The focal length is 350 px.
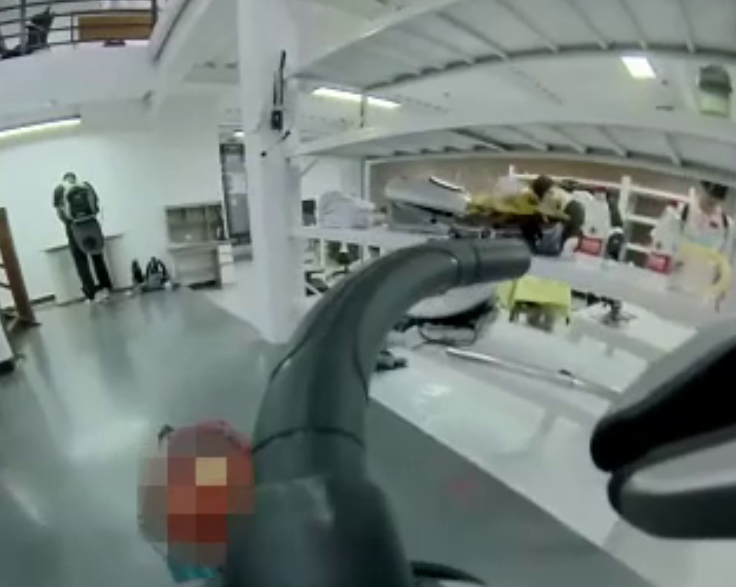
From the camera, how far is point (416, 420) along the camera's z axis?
1675 millimetres

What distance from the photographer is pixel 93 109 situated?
381.7 centimetres

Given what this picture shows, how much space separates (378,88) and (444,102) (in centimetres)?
389.7

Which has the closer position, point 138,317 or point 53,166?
point 138,317

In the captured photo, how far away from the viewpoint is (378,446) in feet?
4.145

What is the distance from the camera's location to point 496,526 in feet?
2.940

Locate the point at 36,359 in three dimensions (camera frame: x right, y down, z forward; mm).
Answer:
(-2494, 328, 2025)

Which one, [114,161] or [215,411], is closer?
[215,411]

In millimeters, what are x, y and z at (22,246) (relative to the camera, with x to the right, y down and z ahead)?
(-4065, -889, 3309)

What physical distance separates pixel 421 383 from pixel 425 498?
107.7cm

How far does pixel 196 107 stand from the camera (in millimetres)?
4823

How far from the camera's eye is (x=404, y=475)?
1.112m

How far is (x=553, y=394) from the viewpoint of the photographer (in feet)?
3.367

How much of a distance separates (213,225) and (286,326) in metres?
3.726

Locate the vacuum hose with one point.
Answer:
[329, 510]

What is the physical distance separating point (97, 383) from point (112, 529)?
4.107 ft

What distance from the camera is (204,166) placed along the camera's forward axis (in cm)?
505.4

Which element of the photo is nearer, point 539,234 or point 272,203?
point 539,234
